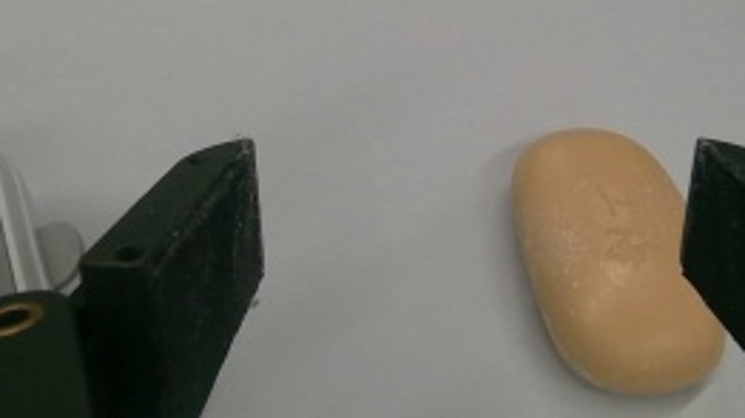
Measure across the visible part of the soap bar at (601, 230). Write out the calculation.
True span ≈ 8.6 cm
Opposite edges: (571, 133), (654, 396)
Span in pixels = √((654 − 571)² + (396 − 133)²) = 276 px
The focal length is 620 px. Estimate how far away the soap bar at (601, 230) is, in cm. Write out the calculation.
Depth = focal length × true span ÷ span in pixels = 620 × 8.6 ÷ 276 = 19.3 cm
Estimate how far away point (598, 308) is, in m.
0.173
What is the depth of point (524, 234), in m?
0.195
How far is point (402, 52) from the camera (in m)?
0.266
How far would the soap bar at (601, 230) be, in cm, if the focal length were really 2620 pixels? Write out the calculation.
Depth = focal length × true span ÷ span in pixels = 2620 × 8.6 ÷ 276 = 81.6 cm
